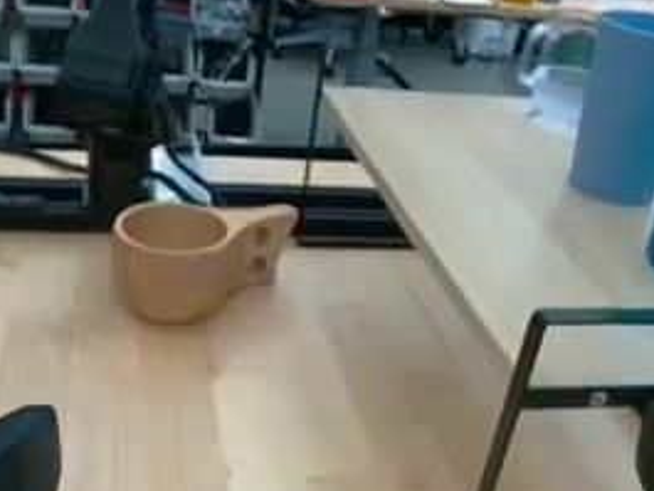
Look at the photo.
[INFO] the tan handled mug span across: 8.8 centimeters.
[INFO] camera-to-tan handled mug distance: 56.4 centimeters.
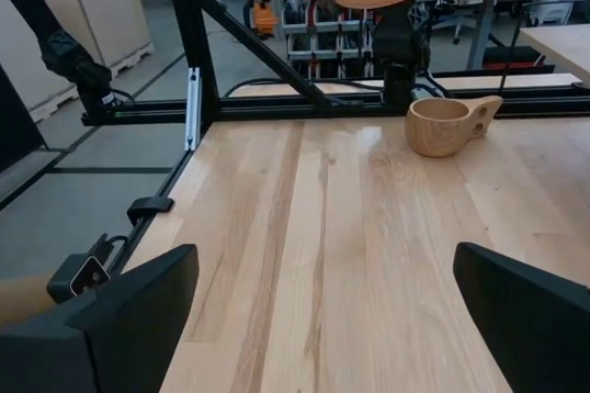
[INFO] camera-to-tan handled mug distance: 49.8 centimeters.
